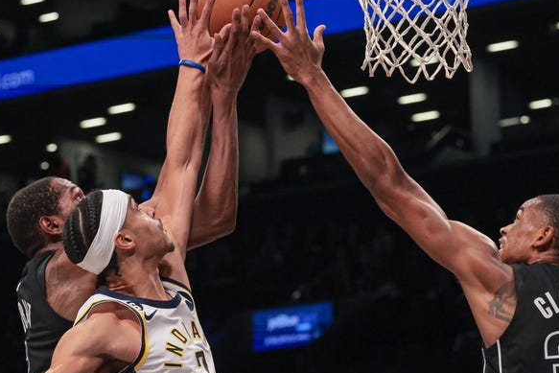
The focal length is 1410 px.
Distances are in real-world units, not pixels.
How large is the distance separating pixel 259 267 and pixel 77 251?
17.0 metres

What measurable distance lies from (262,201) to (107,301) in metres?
19.3

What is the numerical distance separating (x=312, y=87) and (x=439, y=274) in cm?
1379

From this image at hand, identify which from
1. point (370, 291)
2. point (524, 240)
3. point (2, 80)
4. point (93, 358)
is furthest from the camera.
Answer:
point (2, 80)

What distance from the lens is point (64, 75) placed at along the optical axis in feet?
80.9

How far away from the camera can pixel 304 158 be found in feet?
79.6

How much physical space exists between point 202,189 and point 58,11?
23056mm

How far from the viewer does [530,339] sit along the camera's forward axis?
4.61m

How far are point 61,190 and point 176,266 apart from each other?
674 mm

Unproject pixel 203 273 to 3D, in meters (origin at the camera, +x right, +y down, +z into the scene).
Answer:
(-1.19, 1.37, 22.15)

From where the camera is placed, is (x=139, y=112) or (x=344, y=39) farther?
(x=139, y=112)

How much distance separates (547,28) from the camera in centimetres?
2349

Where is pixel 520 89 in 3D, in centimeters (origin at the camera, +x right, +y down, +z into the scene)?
(442, -178, 2573)

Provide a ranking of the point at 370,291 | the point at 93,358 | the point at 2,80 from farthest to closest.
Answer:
the point at 2,80
the point at 370,291
the point at 93,358

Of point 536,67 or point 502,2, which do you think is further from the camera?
point 536,67

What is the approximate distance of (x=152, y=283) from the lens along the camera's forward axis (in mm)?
4449

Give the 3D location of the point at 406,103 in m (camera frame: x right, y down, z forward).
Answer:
(2.43, -1.60, 26.95)

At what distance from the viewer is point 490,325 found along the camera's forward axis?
4.70 m

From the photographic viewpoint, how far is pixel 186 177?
4.97 m

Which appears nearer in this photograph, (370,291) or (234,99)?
(234,99)

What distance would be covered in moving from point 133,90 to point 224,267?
14.8 ft

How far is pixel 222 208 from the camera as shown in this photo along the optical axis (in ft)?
16.7

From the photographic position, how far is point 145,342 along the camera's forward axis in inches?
168
